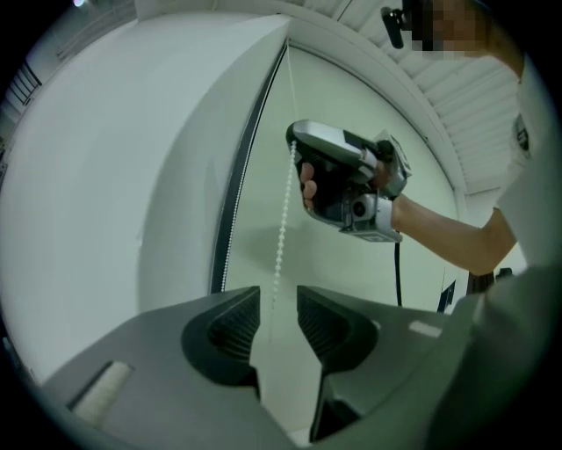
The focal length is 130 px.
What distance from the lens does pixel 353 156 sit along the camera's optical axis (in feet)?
0.383

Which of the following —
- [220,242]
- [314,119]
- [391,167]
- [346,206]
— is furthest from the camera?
[314,119]

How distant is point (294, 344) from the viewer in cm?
26.3

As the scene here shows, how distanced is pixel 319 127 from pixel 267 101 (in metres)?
0.376

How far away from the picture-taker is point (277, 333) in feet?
0.847

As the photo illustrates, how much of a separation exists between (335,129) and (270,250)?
0.785 ft

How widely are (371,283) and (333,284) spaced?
0.156 meters

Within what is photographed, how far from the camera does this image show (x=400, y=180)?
116mm

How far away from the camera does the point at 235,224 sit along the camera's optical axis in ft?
0.872

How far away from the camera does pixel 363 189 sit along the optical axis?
0.519ft

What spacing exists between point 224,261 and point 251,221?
3.98 inches

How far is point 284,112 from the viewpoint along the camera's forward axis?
0.339 meters

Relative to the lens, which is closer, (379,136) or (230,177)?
(379,136)

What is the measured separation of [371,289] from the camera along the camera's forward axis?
1.132 feet

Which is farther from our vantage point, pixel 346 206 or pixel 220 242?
pixel 220 242

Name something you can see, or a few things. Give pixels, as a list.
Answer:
- bead chain [284,220]

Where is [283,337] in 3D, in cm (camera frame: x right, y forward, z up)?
(0.7, 25.9, -27.3)

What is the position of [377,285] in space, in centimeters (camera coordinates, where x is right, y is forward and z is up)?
(31.6, 35.3, -20.0)
